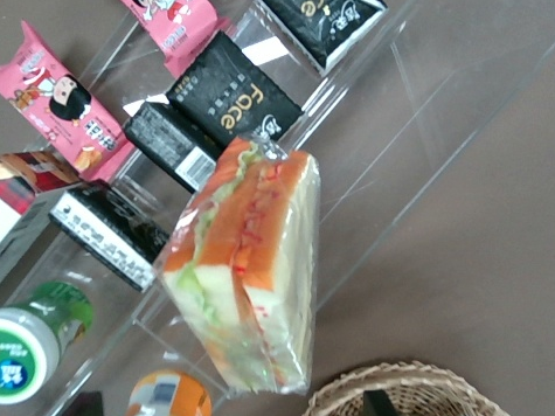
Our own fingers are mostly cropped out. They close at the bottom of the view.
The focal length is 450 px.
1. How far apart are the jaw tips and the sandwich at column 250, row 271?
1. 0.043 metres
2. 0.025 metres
1. 0.043 metres
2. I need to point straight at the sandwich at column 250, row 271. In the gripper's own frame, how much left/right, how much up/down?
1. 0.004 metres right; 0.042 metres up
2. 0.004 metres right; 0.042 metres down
1. 0.004 metres right; 0.042 metres up
